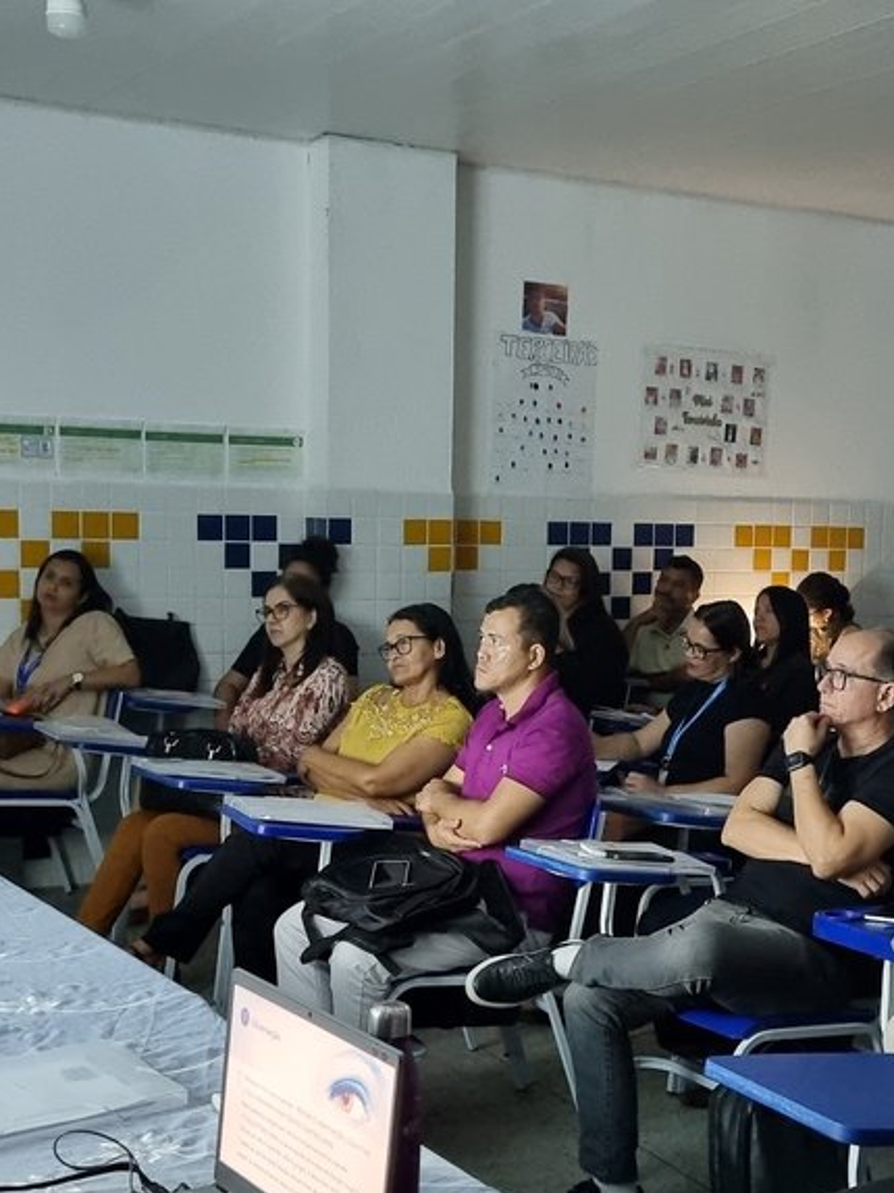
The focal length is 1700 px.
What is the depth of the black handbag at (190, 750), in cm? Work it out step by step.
Edge pixels: (150, 756), (257, 756)
True span ≈ 30.7 cm
Span in the image = 257 − 150 = 107 px
Distance = focal length × true span / span in the image = 1700 × 30.7 / 107 = 487.8 cm
